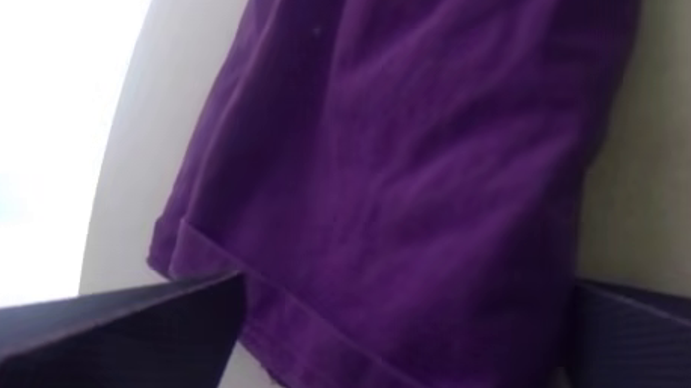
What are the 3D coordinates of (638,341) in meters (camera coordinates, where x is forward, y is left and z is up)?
(0.070, -0.045, -0.024)

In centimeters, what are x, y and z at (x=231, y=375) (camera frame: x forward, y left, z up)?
(20.5, 4.8, -7.6)

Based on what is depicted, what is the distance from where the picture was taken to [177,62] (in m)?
0.297

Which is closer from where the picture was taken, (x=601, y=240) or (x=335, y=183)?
(x=601, y=240)

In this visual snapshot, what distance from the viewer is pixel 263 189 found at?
5.90 inches

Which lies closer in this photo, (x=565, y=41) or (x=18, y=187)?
(x=565, y=41)

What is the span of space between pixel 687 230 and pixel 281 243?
101 millimetres

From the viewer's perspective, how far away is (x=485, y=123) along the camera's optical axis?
99 mm

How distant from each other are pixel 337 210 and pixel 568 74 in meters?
0.063

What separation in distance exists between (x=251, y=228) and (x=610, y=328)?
0.100 m

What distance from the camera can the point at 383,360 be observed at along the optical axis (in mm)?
102

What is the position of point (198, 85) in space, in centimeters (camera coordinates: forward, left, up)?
(26.6, 7.9, 5.7)

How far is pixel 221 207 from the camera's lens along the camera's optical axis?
6.09 inches

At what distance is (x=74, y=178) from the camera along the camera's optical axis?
551 millimetres

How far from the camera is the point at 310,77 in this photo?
157mm

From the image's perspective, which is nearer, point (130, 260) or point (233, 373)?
point (233, 373)

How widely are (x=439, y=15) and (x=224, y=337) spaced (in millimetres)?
83

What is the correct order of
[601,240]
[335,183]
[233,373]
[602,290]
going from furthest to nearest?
[233,373]
[335,183]
[601,240]
[602,290]

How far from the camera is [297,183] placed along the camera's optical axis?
14.4 cm

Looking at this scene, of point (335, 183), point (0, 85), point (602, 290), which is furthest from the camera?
point (0, 85)

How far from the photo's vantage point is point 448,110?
104mm

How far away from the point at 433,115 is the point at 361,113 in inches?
0.92

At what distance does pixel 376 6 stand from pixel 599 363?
9.6 cm
